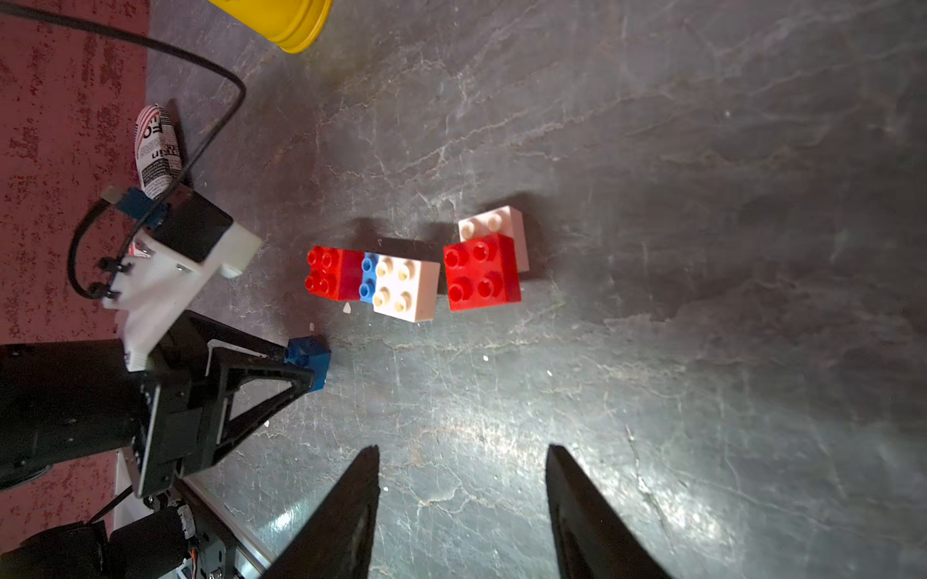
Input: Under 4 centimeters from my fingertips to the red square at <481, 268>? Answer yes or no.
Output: no
